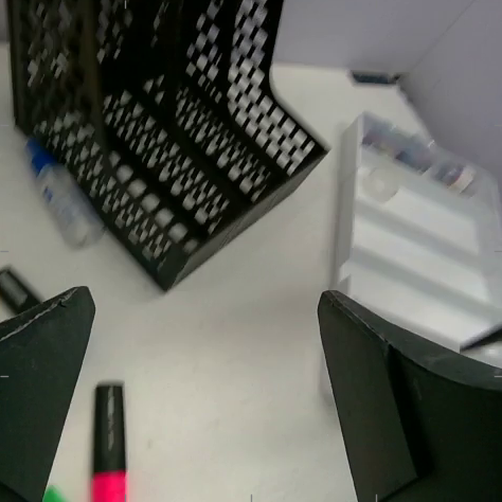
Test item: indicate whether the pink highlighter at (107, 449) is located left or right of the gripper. From the hand's current position, the pink highlighter at (107, 449) is to the left.
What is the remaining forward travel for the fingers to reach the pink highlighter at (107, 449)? Ignoring sideways offset, the pink highlighter at (107, 449) is ahead of the fingertips along the tool axis by 0.006 meters.
